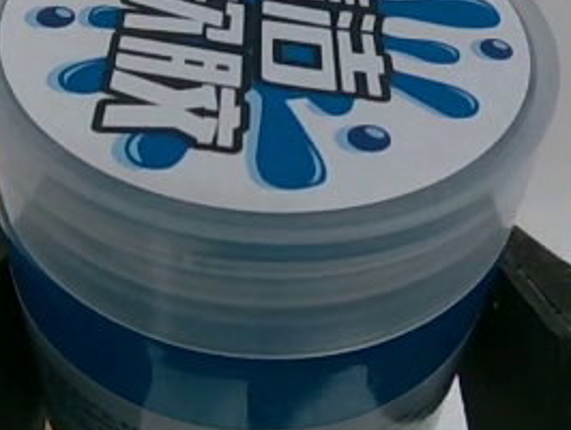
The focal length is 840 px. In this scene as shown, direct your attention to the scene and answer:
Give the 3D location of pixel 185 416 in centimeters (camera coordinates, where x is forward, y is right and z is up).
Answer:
(9.1, -1.0, -2.1)

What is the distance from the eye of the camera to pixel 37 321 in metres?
0.100

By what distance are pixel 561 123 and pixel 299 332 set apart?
0.901ft

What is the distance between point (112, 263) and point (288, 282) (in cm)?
1.7

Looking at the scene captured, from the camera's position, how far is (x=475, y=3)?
9.7 centimetres

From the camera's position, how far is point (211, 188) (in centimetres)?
7.4

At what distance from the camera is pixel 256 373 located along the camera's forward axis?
85mm

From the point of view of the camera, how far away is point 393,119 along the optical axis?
82 mm

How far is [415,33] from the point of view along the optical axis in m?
0.092

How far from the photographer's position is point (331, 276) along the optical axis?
0.252ft

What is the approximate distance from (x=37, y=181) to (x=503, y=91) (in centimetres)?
4.8

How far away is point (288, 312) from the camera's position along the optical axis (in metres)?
0.079

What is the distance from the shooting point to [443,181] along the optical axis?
3.03 inches

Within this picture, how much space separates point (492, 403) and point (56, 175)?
6.9 cm

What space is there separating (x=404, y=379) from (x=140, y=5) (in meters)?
0.050

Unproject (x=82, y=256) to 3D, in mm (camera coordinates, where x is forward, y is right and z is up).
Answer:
(81, -19, -4)

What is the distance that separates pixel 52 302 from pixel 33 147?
0.021 meters

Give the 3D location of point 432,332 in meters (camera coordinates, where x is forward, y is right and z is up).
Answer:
(0.092, 0.016, -0.012)
